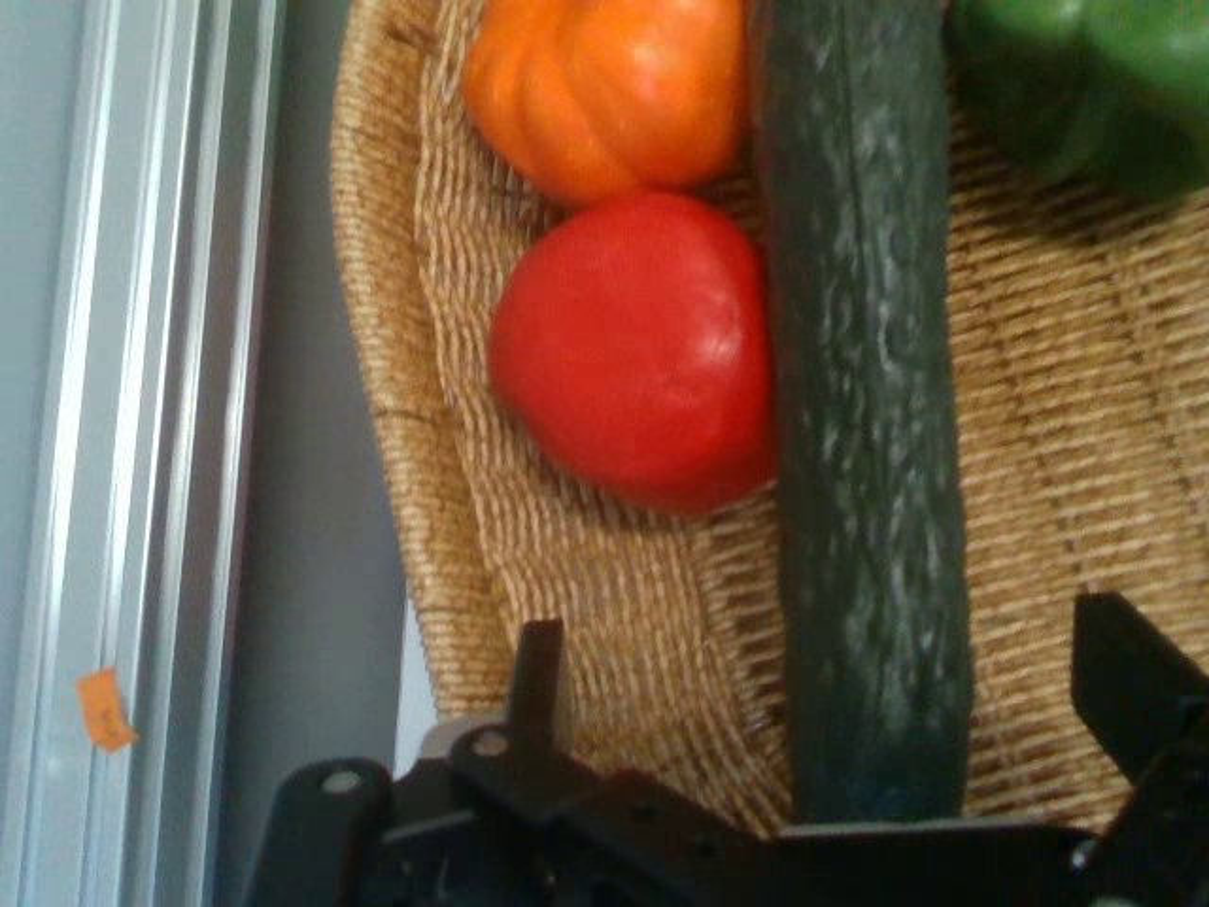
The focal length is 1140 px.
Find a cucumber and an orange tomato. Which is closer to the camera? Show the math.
Cucumber: at (869, 435), depth ≈ 21.0 cm
Orange tomato: at (605, 84), depth ≈ 24.9 cm
Depths: 21.0 < 24.9
Closer: cucumber
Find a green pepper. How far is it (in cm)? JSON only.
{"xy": [1096, 76], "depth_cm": 23.3}
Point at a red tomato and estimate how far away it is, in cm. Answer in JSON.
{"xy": [635, 350], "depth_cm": 23.9}
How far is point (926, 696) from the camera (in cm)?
20.2
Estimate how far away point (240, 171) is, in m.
0.494
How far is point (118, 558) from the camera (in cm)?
45.2
